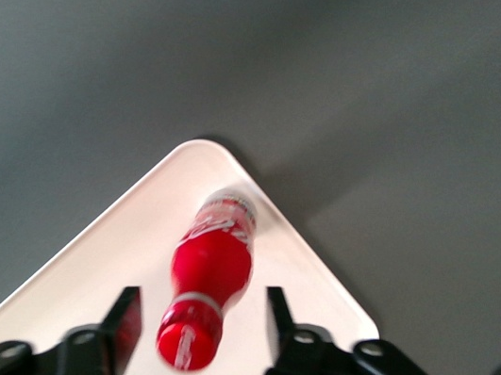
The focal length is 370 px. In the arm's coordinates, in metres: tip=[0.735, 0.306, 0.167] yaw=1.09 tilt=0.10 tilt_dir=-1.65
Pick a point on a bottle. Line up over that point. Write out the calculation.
Bottle: at (212, 269)
Going straight down, the gripper lands at: (198, 303)
Offset right in the image: about 0.003 m
Offset up in the image: about 0.001 m
Image right, in the arm's axes = (cos(yaw), sin(yaw)) = (cos(1.09), sin(1.09)) = (0.462, 0.887)
Image up, in the arm's axes = (-sin(yaw), cos(yaw)) = (-0.887, 0.462)
Move = offset right * image right + offset up * image up = 0.003 * (0.462, 0.887) + 0.001 * (-0.887, 0.462) = (0.000, 0.003) m
Goal = tip + move = (0.735, 0.306) + (0.000, 0.003) = (0.735, 0.309) m
Distance to move = sqrt(0.000^2 + 0.003^2) = 0.003 m
Already lined up (within 0.02 m)? 0.003 < 0.02, so yes
